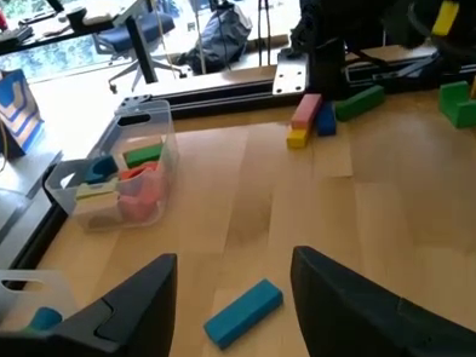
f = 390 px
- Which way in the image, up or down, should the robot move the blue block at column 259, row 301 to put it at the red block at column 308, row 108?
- up
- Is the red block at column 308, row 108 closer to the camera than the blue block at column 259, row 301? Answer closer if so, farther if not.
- farther
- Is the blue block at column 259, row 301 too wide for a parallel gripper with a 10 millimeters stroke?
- yes
